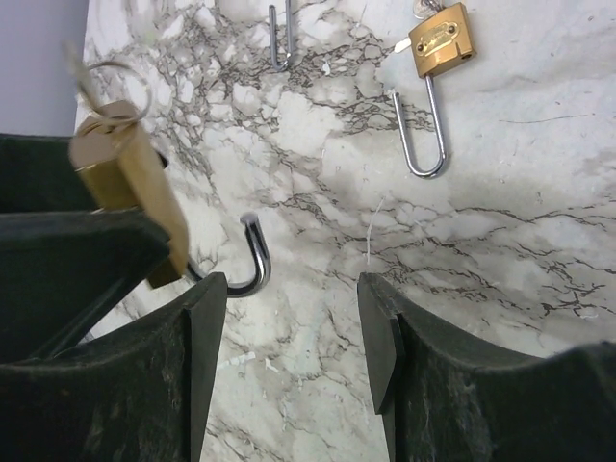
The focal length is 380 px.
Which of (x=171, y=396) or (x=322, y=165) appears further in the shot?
(x=322, y=165)

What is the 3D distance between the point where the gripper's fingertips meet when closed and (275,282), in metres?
0.144

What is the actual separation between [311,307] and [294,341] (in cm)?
3.2

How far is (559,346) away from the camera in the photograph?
0.563 ft

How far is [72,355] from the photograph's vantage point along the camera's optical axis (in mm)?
72

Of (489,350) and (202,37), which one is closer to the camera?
(489,350)

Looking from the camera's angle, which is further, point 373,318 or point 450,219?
point 450,219

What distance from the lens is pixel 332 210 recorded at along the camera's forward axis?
25.4cm

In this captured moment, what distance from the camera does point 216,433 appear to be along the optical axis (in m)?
0.347

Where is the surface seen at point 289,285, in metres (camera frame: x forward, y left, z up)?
(0.282, 0.015, -0.039)

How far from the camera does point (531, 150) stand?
0.582ft

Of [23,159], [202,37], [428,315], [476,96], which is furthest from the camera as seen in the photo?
[202,37]

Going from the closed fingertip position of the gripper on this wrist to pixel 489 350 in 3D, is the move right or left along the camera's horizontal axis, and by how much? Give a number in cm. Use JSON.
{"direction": "right", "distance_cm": 4.1}

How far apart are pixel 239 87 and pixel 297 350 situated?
8.53 inches

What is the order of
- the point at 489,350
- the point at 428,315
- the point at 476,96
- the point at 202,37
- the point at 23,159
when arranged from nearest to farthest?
the point at 489,350
the point at 428,315
the point at 23,159
the point at 476,96
the point at 202,37

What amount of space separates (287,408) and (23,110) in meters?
0.558

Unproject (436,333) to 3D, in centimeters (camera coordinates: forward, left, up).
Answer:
(8.5, -2.8, -2.3)

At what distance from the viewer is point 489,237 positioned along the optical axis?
0.625 feet

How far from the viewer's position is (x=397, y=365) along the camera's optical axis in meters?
0.089

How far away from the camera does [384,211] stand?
229mm

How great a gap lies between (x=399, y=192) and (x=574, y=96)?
3.67 inches

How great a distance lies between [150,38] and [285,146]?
0.249 m

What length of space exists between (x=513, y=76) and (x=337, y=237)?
0.133 meters

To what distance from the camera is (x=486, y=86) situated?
19.0 cm

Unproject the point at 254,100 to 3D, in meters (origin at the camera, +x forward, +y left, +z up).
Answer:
(0.302, 0.044, 0.106)

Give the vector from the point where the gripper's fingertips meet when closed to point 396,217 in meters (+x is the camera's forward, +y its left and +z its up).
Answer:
(0.075, -0.058, 0.028)

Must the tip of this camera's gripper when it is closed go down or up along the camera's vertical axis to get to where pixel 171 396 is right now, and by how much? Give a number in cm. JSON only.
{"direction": "down", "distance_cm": 1.9}
